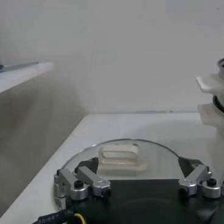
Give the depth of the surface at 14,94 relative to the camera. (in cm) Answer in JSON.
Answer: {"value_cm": 82.0}
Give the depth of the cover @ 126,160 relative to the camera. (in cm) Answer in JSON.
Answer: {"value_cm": 41.4}
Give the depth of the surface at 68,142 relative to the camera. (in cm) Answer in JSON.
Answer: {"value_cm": 59.6}
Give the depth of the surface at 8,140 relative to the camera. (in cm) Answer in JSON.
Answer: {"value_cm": 91.6}
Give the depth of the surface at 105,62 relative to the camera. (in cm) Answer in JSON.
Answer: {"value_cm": 69.2}
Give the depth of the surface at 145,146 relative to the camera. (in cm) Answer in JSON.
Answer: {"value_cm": 51.6}
